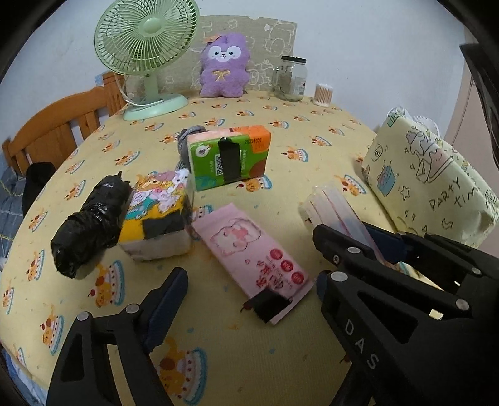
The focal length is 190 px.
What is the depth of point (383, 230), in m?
0.108
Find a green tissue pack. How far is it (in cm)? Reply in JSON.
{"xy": [230, 155], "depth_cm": 15.8}
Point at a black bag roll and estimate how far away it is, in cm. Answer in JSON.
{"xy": [90, 218], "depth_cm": 10.6}
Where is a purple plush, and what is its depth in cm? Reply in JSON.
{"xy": [223, 67], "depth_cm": 38.7}
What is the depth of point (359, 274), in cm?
7.5
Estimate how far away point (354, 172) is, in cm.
22.7
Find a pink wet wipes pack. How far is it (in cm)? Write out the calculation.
Location: (249, 246)
Endpoints: (230, 276), (276, 241)
Size in the image = √((276 - 230)² + (276 - 241)²) = 58 px
Real size ≈ 3.9 cm
Distance from the camera = focal length · real size / size in the image = 190 · 3.9 / 58 = 12.8 cm
